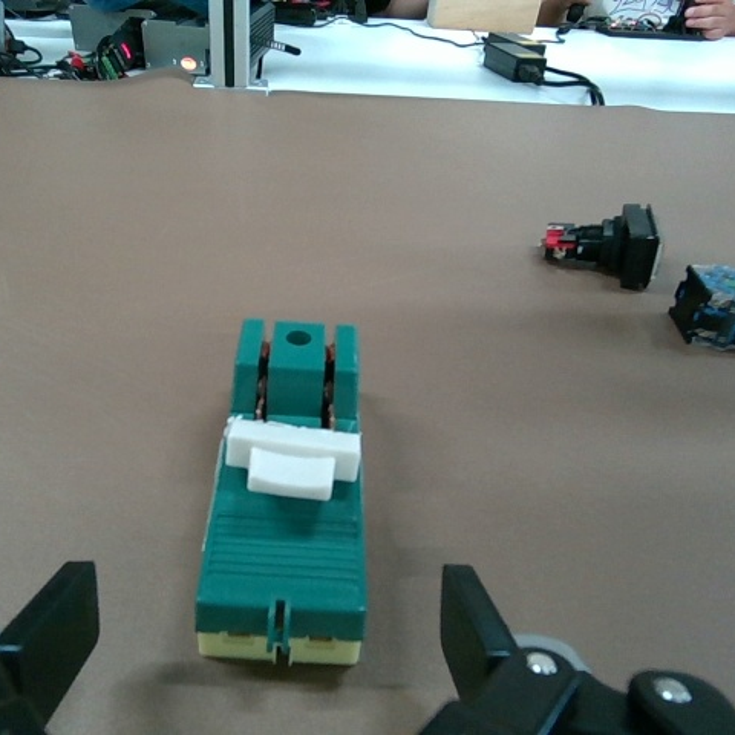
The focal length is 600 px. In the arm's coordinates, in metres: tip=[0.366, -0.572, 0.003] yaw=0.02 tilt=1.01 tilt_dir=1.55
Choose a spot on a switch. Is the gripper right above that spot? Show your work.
Switch: at (287, 536)
Where the gripper would land: (269, 598)
Offset right in the picture ≈ 0.004 m
Offset up in the picture ≈ 0.007 m
Picture right, in the arm's axes = (cos(yaw), sin(yaw)) = (cos(0.02), sin(0.02)) = (1.000, 0.020)
Picture up, in the arm's axes = (-sin(yaw), cos(yaw)) = (-0.020, 1.000)
Move = offset right × picture right + offset up × picture up = 0.004 × (1.000, 0.020) + 0.007 × (-0.020, 1.000) = (0.004, 0.007) m
Target = tip + move = (0.366, -0.572) + (0.004, 0.007) = (0.370, -0.565) m
Length of the move = √(0.004² + 0.007²) = 0.008 m
Lined up (within 0.02 m)? 0.008 < 0.02, so yes
